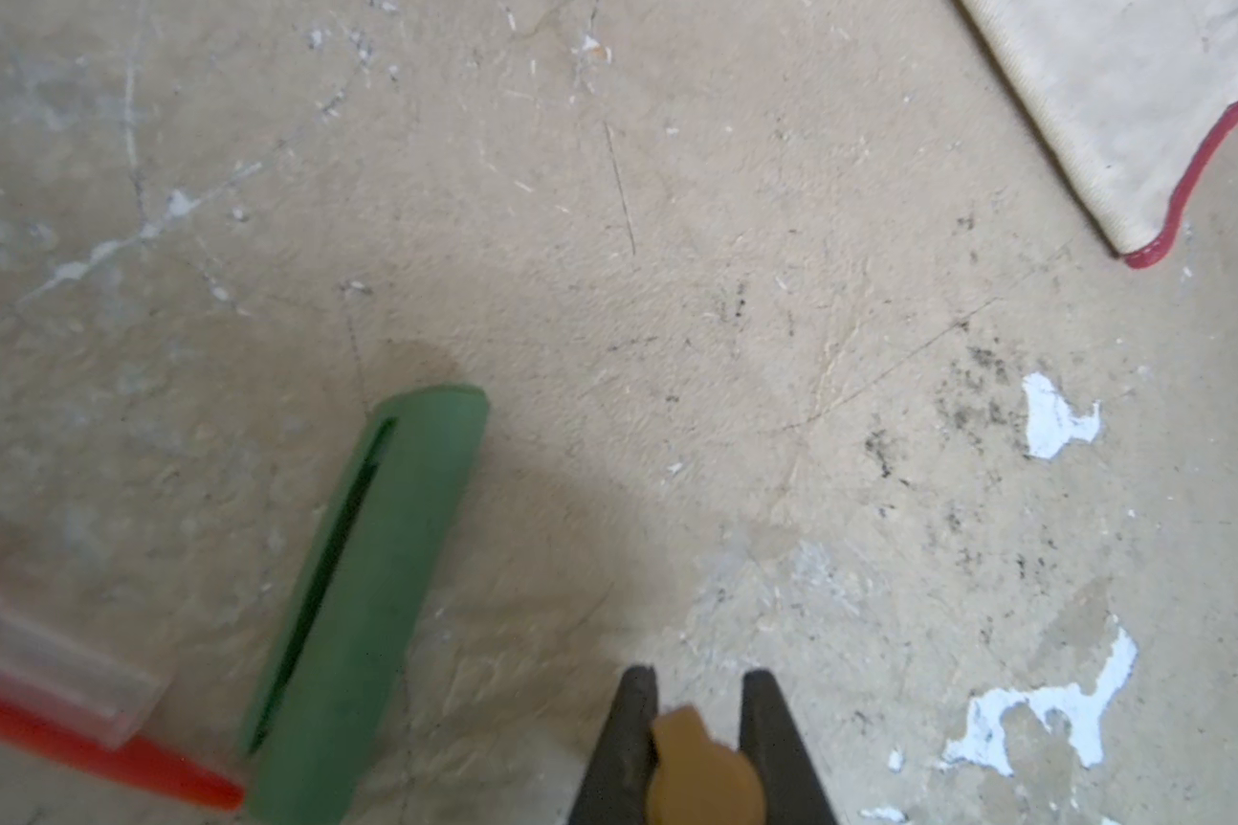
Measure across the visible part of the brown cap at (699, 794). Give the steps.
Real size ≈ 1.3 cm
Edge pixels: (646, 790), (766, 801)
Size in pixels = √((766 − 646)² + (801 − 790)²) = 121 px
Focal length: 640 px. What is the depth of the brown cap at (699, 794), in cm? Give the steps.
Distance = focal length × real size / size in pixels = 640 × 1.3 / 121 = 6.9 cm
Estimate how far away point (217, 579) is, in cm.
9.2
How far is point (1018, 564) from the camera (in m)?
0.155
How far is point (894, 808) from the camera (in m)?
0.130
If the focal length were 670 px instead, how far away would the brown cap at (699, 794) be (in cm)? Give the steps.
Distance = focal length × real size / size in pixels = 670 × 1.3 / 121 = 7.2 cm
